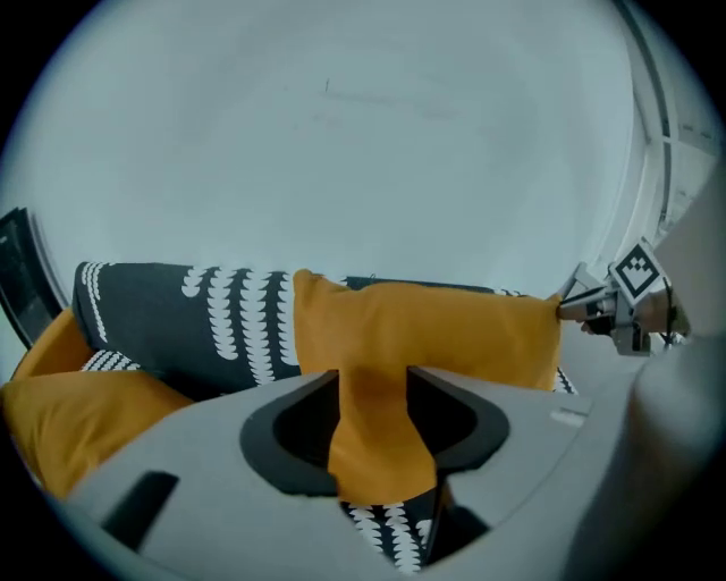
Out of the point at column 208, row 258 and the point at column 346, row 137, the one further from the camera is the point at column 208, row 258.
Out of the point at column 264, row 190 and the point at column 467, row 286, the one further from the camera is the point at column 467, row 286.
Out of the point at column 225, row 233 and the point at column 294, row 159, the one further from the camera is the point at column 225, row 233.
The image puts the point at column 361, row 140 at a depth of 19.4 centimetres.
In the real scene, the point at column 467, row 286 and the point at column 346, row 137 are separated by 36.6 centimetres, point to point.
